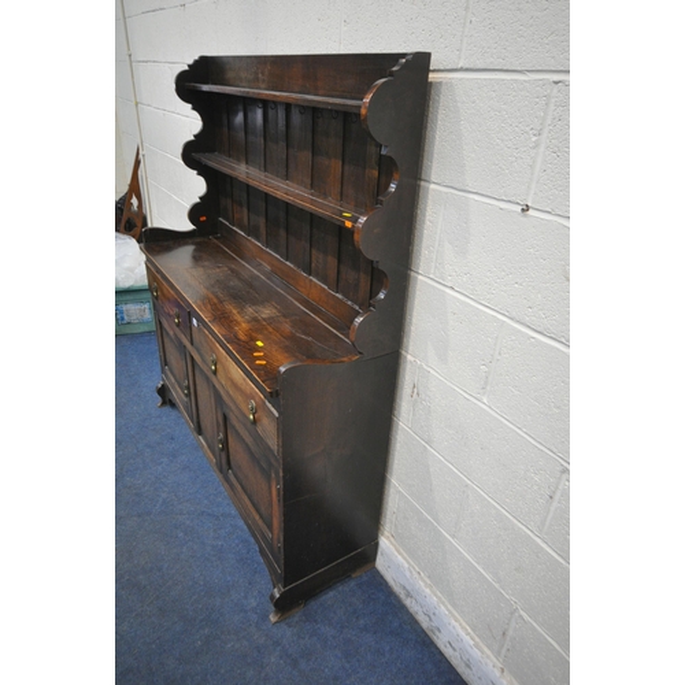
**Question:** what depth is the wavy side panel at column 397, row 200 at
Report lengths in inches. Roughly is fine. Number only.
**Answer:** 79

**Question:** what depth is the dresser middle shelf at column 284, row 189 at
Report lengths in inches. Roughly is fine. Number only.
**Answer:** 94

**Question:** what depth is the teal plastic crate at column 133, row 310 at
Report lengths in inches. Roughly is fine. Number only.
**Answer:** 171

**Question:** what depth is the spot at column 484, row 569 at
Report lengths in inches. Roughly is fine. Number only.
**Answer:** 86

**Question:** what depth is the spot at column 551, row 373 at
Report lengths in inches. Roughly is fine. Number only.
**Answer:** 71

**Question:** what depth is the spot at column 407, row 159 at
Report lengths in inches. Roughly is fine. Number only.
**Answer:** 78

